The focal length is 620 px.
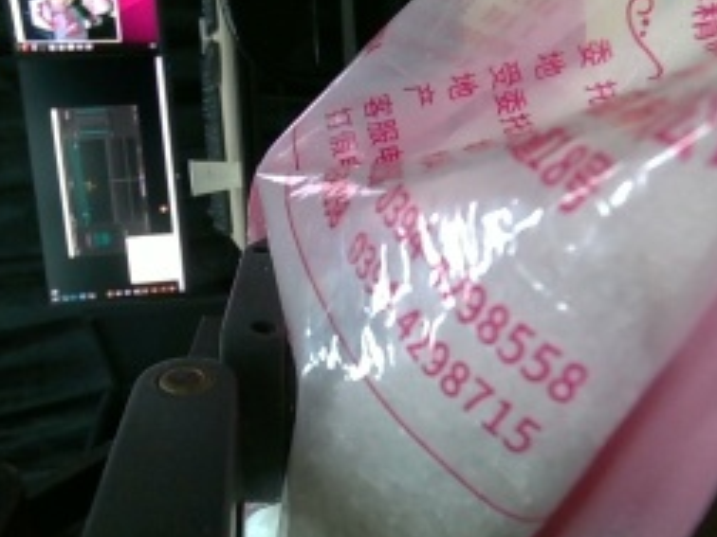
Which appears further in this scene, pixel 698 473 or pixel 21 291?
pixel 21 291

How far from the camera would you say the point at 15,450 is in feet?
8.24

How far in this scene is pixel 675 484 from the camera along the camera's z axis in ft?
0.19

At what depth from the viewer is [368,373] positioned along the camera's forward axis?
73 millimetres

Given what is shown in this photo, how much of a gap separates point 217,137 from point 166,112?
0.40 m

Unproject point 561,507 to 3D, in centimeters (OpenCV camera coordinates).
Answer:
(2.1, 2.5, 6.4)

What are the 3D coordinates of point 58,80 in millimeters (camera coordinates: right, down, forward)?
(-988, -617, 1988)

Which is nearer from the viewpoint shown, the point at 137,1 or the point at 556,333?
the point at 556,333

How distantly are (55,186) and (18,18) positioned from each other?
0.55m

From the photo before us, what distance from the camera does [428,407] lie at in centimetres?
6.8

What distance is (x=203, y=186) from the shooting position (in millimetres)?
1632

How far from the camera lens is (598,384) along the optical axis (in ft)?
0.20

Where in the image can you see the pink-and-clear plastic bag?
(576, 288)

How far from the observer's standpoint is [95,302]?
2.10 metres

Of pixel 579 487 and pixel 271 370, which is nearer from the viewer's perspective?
pixel 579 487

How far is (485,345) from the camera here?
6.4 centimetres
